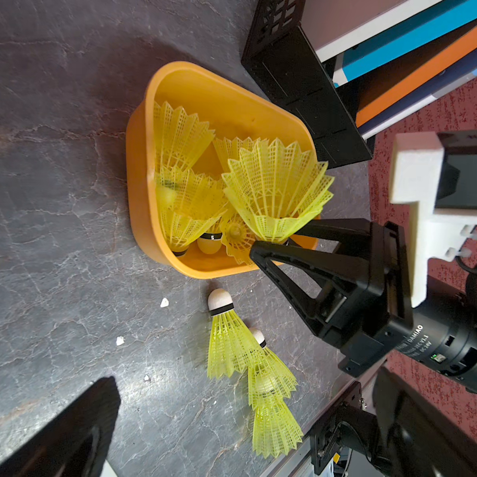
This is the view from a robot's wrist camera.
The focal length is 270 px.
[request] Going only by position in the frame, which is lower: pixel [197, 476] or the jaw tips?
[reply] pixel [197, 476]
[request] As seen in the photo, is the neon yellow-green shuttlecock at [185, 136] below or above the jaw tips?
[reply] above
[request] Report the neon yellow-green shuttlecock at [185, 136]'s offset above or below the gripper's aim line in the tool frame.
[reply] up: 5.7 cm
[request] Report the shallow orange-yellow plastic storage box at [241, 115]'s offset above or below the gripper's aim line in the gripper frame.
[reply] up: 6.6 cm
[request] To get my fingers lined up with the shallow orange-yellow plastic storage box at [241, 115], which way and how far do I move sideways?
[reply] left: 0.6 cm
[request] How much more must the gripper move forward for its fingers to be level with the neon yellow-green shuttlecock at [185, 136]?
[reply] 17.4 cm
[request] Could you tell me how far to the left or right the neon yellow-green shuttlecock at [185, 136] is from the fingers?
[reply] left: 5.1 cm
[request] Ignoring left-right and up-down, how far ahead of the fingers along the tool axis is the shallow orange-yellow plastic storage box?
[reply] 25.9 cm
